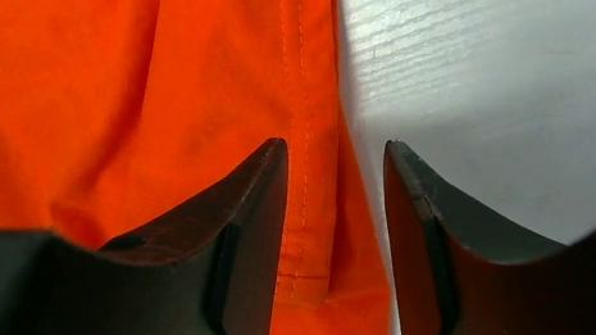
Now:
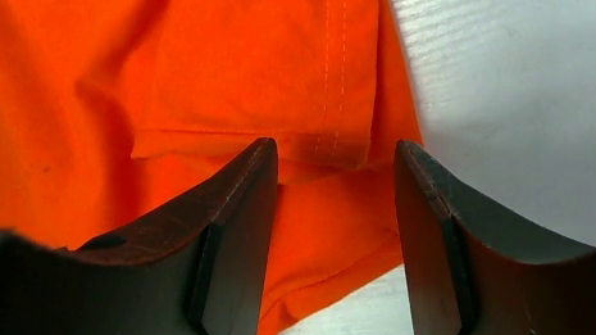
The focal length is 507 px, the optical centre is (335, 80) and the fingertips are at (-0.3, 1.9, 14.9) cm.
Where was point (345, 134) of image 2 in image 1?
[305, 264]
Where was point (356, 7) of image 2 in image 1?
[317, 141]
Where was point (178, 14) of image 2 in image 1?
[147, 140]
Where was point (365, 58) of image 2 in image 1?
[325, 192]
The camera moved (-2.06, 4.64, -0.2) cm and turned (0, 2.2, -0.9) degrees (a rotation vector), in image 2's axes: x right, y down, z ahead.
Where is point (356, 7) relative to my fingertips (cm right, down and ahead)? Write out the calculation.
In image 1: (317, 141)
Lens distortion: small
Corrected for the turn = (317, 141) rotated by (0, -2.2, 0.9) degrees = (297, 141)
Disparity in y = 141 − 7 = 134 px
Pixels from centre = 141 − 80 = 61 px
Depth = (focal length × move down − pixels from centre × move ahead) / disparity = (507 × 4.64 − 61 × (-0.2)) / 134 = (2352.48 − (-12.2)) / 134 = 2364.68 / 134 = 17.6 cm
Right of the camera = (x − centre x) × depth / focal length = (356 − 335) × 17.6 / 507 = 0.7 cm
Down from the camera = (y − centre y) × depth / focal length = (7 − 80) × 17.6 / 507 = -2.5 cm
Offset = (right, down, depth) − fingertips = (0.7, -2.5, 17.6) − (-0.3, 1.9, 14.9) = (1.0, -4.4, 2.7) cm
Between the fingers? no
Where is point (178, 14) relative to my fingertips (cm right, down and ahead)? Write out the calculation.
In image 1: (147, 140)
Lens distortion: small
Corrected for the turn = (147, 140) rotated by (0, -2.2, 0.9) degrees = (124, 138)
Disparity in y = 138 − 14 = 124 px
Pixels from centre = 138 − 80 = 58 px
Depth = (focal length × move down − pixels from centre × move ahead) / disparity = (507 × 4.64 − 58 × (-0.2)) / 124 = (2352.48 − (-11.6)) / 124 = 2364.08 / 124 = 19.1 cm
Right of the camera = (x − centre x) × depth / focal length = (178 − 335) × 19.1 / 507 = -5.9 cm
Down from the camera = (y − centre y) × depth / focal length = (14 − 80) × 19.1 / 507 = -2.5 cm
Offset = (right, down, depth) − fingertips = (-5.9, -2.5, 19.1) − (-0.3, 1.9, 14.9) = (-5.6, -4.4, 4.2) cm
Between the fingers? no
